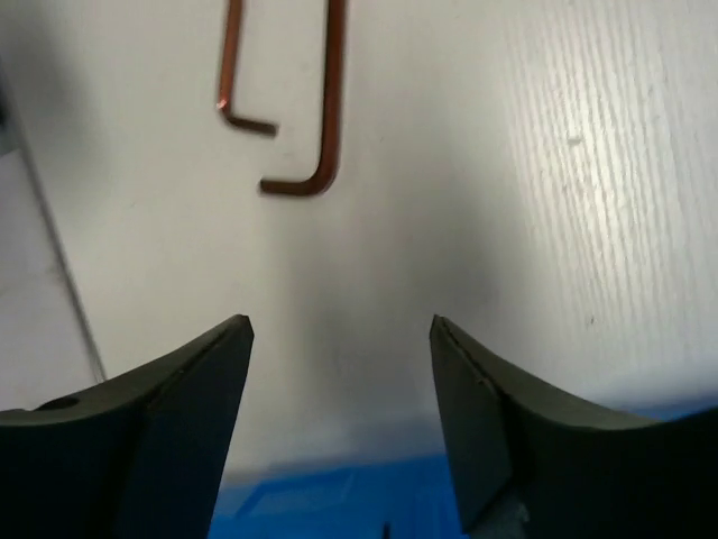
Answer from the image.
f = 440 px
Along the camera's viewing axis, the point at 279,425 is 29.4 centimeters out.
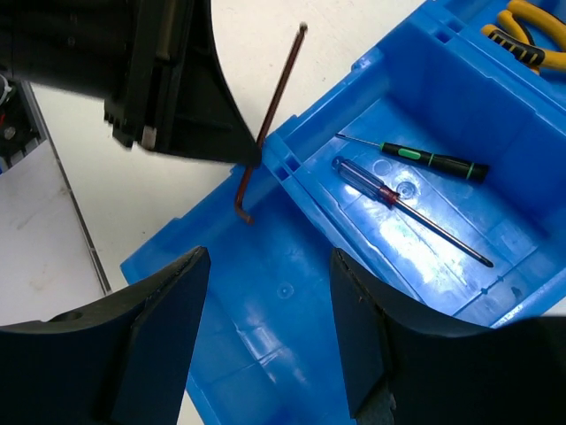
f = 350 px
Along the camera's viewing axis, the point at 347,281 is 11.1 centimeters out.
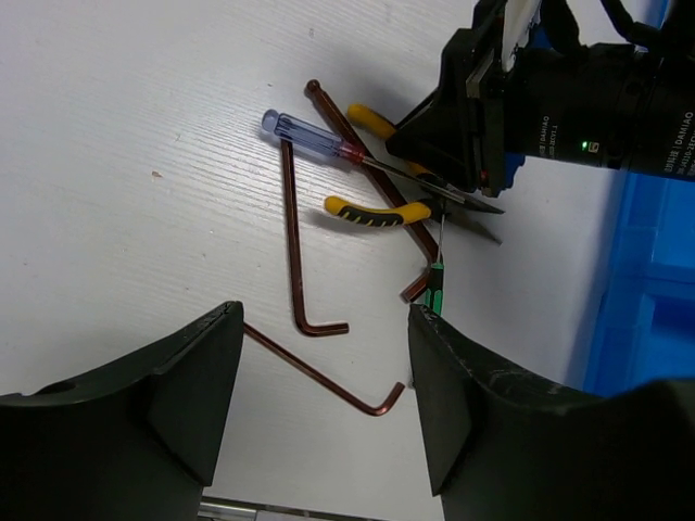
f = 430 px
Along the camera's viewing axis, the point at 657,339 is 40.8 centimeters out.
